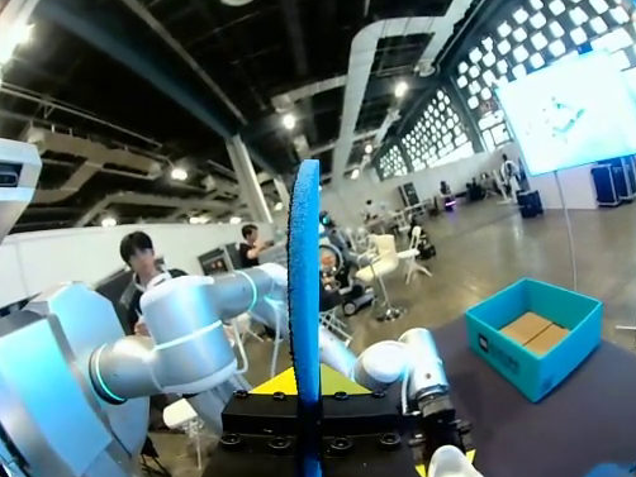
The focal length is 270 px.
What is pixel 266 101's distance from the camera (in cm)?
564.0

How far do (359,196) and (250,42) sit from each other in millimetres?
4890

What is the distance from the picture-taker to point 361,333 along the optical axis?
9.599 feet

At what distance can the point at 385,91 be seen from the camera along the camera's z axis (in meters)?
6.364

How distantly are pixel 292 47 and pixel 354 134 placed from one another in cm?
358.8

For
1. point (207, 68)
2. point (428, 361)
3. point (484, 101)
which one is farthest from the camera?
point (484, 101)

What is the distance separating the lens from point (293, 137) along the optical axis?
710.6 cm

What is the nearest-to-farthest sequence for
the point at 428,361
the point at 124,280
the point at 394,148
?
the point at 428,361 → the point at 124,280 → the point at 394,148

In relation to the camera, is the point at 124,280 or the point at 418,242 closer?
the point at 124,280

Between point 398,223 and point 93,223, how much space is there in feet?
25.289

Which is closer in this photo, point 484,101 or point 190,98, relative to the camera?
point 190,98

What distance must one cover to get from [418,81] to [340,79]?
2.655m

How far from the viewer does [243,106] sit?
5470 millimetres

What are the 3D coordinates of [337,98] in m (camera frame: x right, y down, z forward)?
(0.521, -3.693, 6.290)

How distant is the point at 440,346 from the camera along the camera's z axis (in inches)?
32.92

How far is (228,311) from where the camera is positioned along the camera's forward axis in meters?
0.456

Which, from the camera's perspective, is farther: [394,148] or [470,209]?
[394,148]

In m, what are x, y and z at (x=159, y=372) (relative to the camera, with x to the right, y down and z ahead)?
(-0.248, 0.202, 0.322)

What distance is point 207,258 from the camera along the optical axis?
496.9cm

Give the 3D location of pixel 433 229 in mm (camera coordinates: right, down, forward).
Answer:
(2950, -278, 6376)

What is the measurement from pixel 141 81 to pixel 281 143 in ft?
14.628

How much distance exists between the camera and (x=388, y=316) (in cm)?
305.9

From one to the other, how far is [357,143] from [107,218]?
7.116m
